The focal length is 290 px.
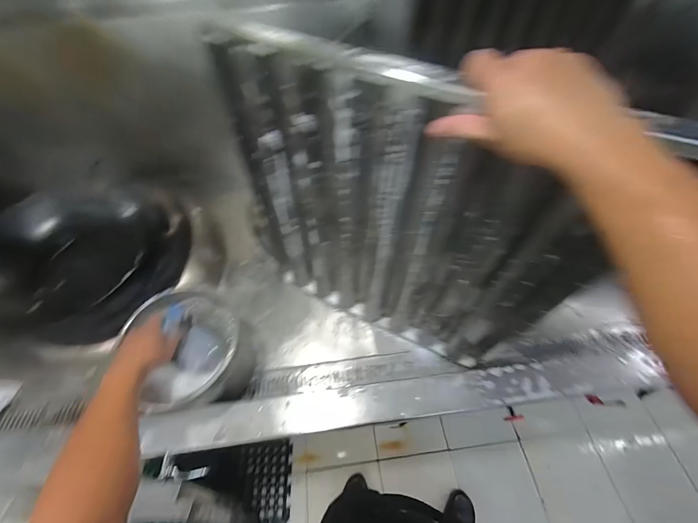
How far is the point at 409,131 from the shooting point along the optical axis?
1.098 ft

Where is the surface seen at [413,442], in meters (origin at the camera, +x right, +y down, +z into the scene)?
(0.268, 0.757, 1.227)

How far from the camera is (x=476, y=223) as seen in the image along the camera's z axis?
0.398 metres

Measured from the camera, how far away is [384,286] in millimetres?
646

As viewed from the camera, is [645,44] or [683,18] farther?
[683,18]

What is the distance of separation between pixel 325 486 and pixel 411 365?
784 millimetres

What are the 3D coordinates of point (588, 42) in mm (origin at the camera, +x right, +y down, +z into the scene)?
(661, -605, 811)

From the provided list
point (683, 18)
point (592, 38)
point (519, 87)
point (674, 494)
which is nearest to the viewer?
point (519, 87)

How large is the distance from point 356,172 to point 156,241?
60.6 centimetres

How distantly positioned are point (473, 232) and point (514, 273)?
0.322 feet

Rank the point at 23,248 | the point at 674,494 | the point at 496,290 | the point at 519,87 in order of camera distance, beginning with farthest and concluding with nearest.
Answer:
1. the point at 674,494
2. the point at 23,248
3. the point at 496,290
4. the point at 519,87

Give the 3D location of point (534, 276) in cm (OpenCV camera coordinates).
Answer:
(27.3, 2.2, 43.1)

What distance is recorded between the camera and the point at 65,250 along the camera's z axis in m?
0.778

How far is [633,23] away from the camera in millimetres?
756

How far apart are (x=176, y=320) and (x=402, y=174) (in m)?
0.517

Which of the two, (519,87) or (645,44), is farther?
(645,44)

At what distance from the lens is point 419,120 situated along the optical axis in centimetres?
32.4

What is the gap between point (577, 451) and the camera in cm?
129.3

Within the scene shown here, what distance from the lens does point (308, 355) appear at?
2.498ft

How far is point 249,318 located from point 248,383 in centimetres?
16.5

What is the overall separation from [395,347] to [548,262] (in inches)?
17.75

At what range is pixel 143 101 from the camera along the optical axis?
2.944 ft
